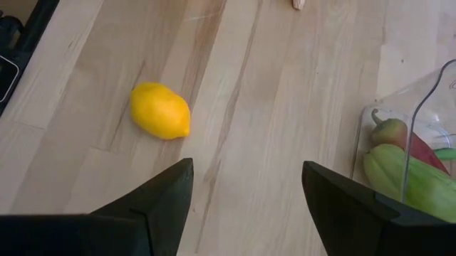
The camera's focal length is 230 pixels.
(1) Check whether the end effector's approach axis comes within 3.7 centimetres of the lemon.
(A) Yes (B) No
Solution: (B) No
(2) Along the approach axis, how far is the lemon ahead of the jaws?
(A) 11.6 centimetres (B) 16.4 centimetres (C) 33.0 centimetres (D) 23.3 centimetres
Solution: (A) 11.6 centimetres
